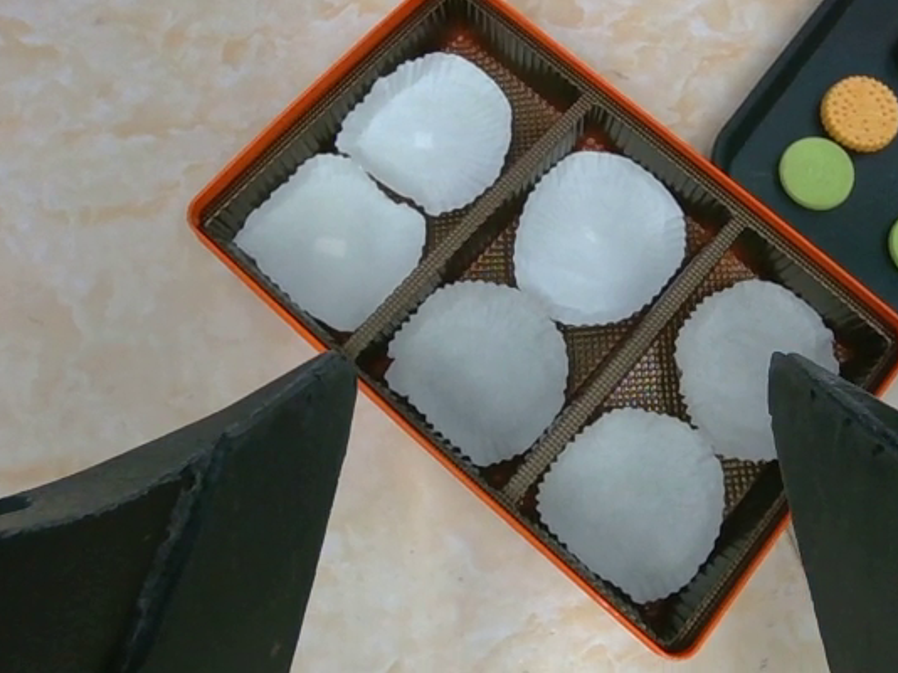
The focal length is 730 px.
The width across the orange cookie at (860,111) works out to 1.9 in.
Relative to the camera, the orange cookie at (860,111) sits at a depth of 17.3 in.
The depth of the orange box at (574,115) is 15.4 in.
